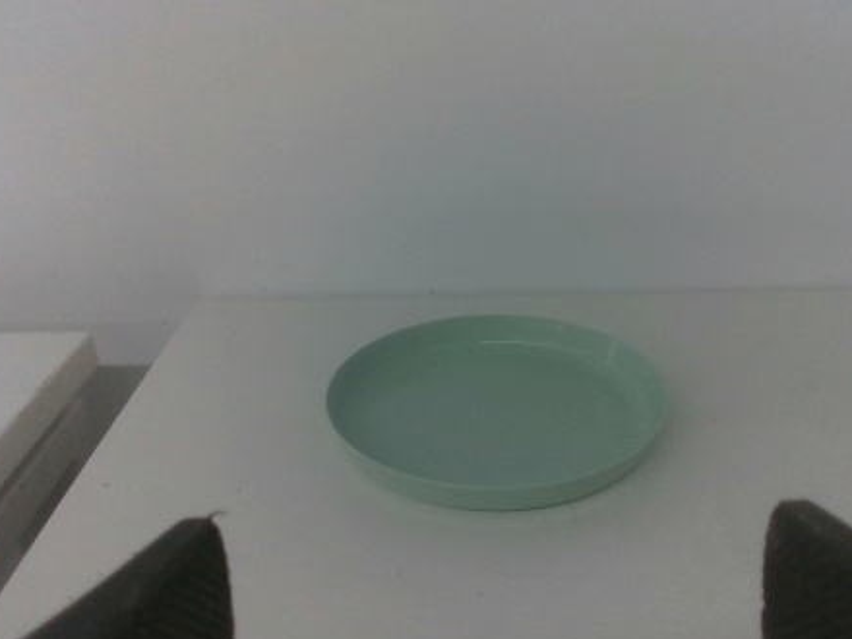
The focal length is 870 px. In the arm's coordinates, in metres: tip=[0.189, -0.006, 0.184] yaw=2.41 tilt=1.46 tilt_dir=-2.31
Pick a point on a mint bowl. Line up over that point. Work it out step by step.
Mint bowl: at (494, 409)
Spot straight below the gripper: below the image
Gap right in the image ≈ 0.012 m
Gap up in the image ≈ 0.319 m
Image right, in the arm's axes = (cos(yaw), sin(yaw)) = (cos(2.41), sin(2.41)) = (-0.744, 0.668)
Image up, in the arm's axes = (-sin(yaw), cos(yaw)) = (-0.668, -0.744)
Move = gap right · image right + gap up · image up = 0.012 · (-0.744, 0.668) + 0.319 · (-0.668, -0.744) = (-0.222, -0.229) m
Target = tip + move = (0.189, -0.006) + (-0.222, -0.229) = (-0.033, -0.235) m
Length of the move = √((-0.222)² + (-0.229)²) = 0.319 m
Lined up to begin with (within 0.02 m)? 0.319 ≥ 0.02, so no
